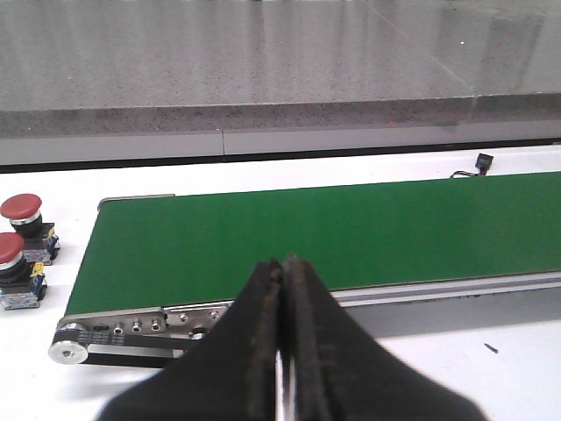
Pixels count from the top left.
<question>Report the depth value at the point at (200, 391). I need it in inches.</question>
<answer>Maybe 2.3 in.</answer>
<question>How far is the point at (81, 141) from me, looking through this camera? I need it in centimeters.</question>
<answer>Depth: 60.9 cm.</answer>
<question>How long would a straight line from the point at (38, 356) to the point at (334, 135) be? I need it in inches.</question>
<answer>Estimated: 18.4 in.</answer>
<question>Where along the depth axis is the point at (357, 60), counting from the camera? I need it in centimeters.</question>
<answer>About 76.3 cm from the camera.</answer>
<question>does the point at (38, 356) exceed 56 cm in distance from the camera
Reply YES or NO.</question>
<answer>NO</answer>
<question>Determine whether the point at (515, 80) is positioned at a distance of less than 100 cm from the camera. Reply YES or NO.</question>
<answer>YES</answer>
